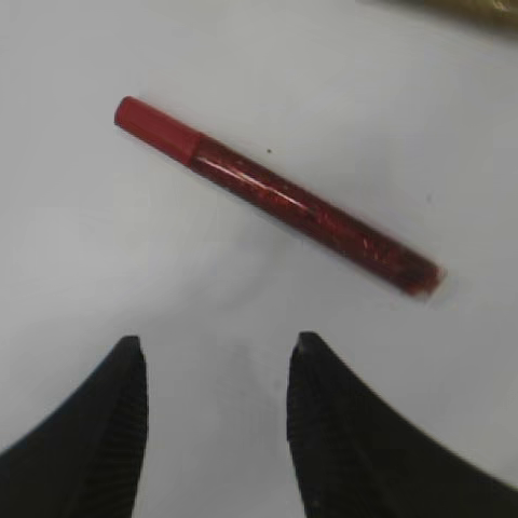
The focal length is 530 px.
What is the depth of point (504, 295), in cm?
19.9
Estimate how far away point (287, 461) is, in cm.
20.8
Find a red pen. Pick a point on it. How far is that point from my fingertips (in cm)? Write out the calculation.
Where the fingertips would meet: at (214, 349), depth ≈ 12.1 cm
Red pen: at (276, 199), depth ≈ 18.9 cm
Forward = object depth − fingertip depth = 18.9 − 12.1 = 6.8 cm
Right of the fingertips ≈ 2.2 cm
Down from the fingertips ≈ -3.9 cm
Total distance = √(forward² + right² + down²) = √(6.8² + 2.2² + (-3.9)²) = 8.1 cm
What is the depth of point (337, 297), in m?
0.203
